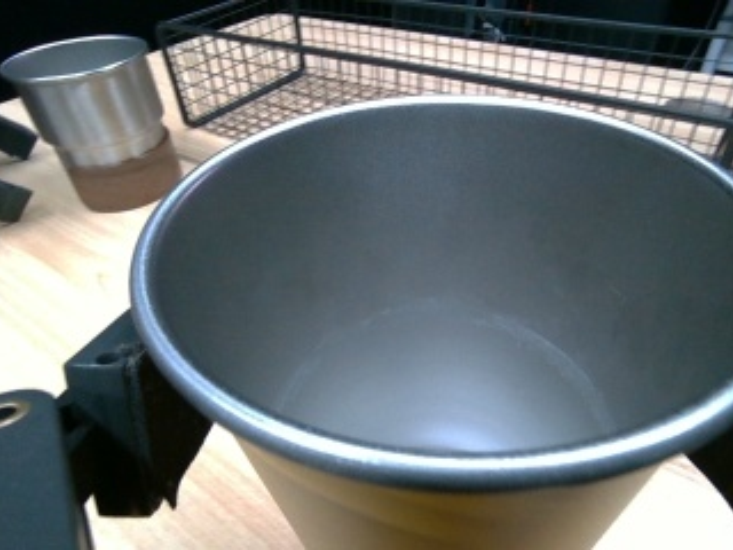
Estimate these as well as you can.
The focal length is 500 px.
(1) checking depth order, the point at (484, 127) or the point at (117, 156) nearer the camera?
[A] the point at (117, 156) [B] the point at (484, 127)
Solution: [B] the point at (484, 127)
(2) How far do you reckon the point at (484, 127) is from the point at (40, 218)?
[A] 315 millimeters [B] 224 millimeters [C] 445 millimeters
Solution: [A] 315 millimeters
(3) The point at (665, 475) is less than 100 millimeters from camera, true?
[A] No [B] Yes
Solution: [A] No
